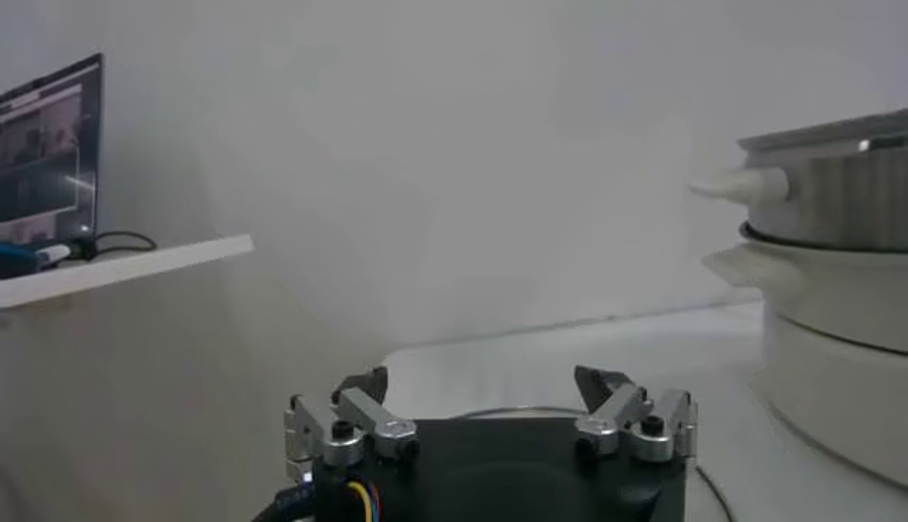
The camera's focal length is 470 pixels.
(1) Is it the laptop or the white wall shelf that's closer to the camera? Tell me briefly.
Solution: The white wall shelf is closer.
